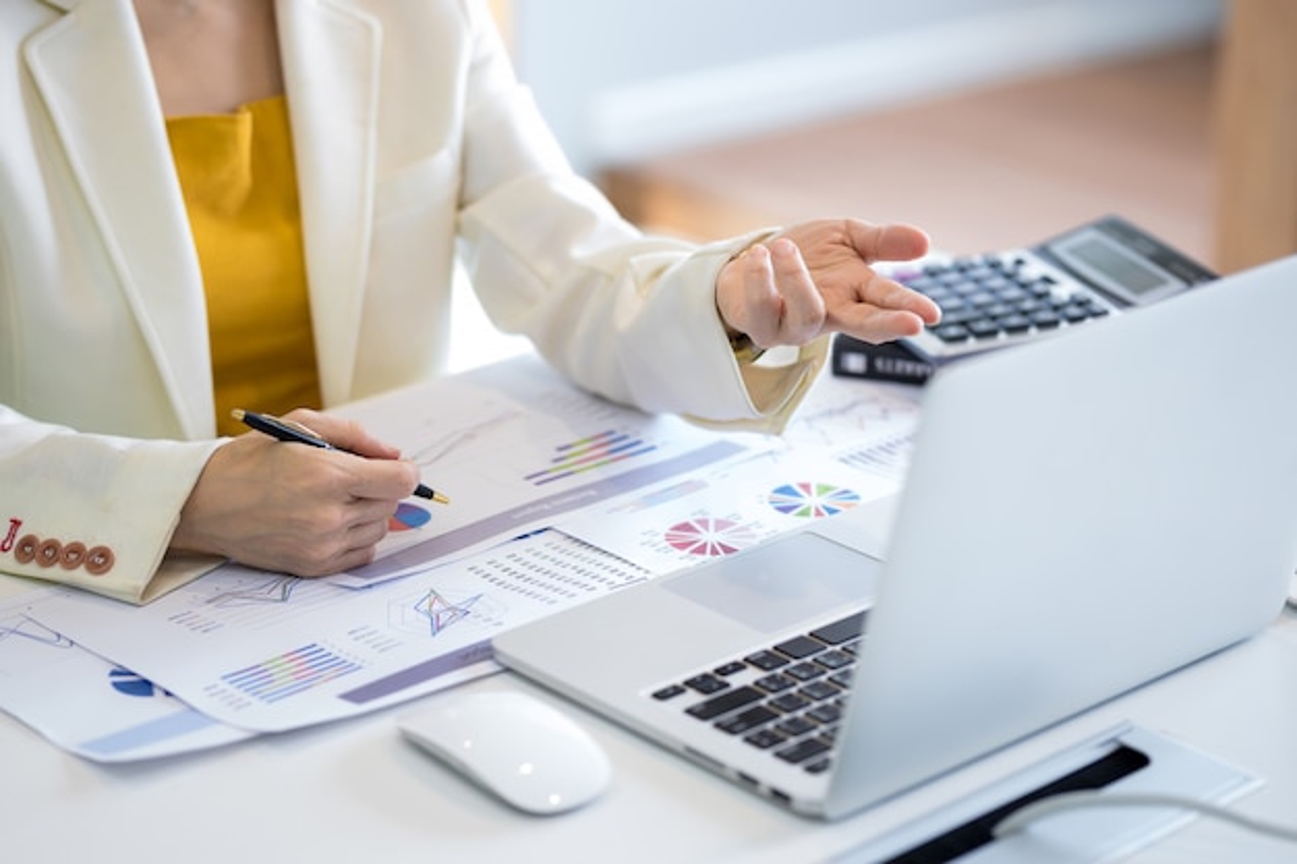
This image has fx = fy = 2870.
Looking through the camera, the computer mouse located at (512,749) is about 1.21 m away.
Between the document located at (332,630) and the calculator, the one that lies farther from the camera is the calculator.
